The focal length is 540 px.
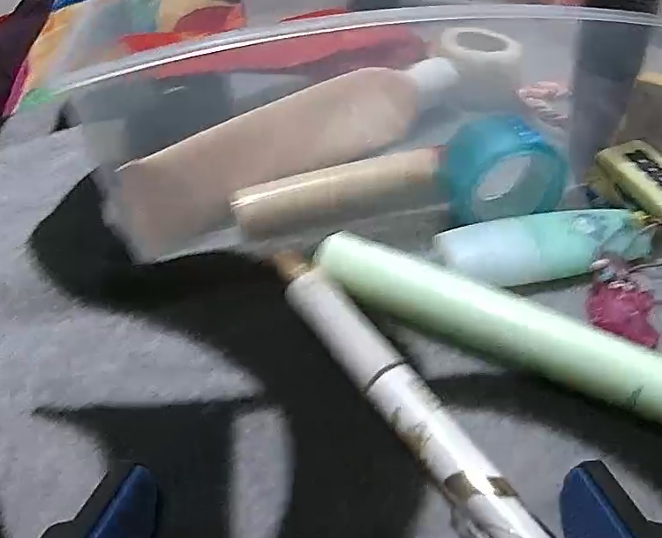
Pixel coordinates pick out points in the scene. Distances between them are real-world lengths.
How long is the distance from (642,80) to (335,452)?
0.155m

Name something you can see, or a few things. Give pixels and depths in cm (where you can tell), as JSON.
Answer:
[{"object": "clear bin", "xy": [421, 16]}, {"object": "white pen", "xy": [428, 447], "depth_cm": 11.4}, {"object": "grey tabletop", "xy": [184, 369], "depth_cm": 14.0}, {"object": "green tube", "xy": [500, 317], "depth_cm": 13.2}]

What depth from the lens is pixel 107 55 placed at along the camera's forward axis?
0.566 ft

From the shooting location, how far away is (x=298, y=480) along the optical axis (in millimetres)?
116

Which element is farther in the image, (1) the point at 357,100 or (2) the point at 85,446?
(1) the point at 357,100

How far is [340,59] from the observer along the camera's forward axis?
0.440ft

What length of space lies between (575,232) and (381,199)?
62mm

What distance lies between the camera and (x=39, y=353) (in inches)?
5.77

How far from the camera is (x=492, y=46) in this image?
13.9 cm

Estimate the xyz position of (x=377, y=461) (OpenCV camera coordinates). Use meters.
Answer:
(0.010, 0.044, 0.118)

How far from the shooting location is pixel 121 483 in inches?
3.81

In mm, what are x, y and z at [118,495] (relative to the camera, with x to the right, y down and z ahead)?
(-42, 43, 93)

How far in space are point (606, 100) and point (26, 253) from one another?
0.210 m

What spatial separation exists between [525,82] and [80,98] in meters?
0.125

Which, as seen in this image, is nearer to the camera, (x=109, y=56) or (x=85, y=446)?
(x=85, y=446)

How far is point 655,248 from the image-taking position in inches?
6.52

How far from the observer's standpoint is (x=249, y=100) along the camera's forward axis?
0.451 feet

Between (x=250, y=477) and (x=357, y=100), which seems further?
(x=357, y=100)
